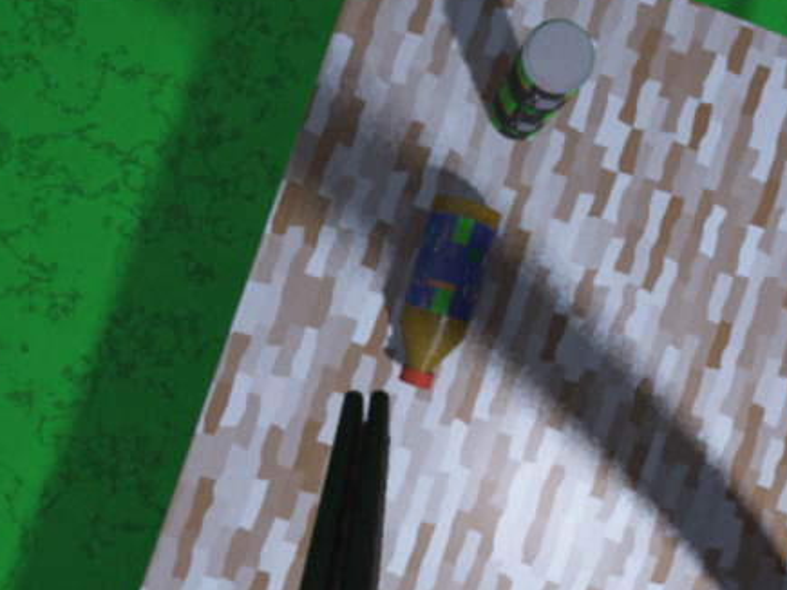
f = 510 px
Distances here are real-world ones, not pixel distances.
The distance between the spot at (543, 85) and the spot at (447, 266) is 6.2 in.
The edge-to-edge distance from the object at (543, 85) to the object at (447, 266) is 3.1 in.
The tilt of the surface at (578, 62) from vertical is 89°.
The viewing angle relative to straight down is 2°.
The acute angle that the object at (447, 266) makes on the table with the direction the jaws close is 73°.
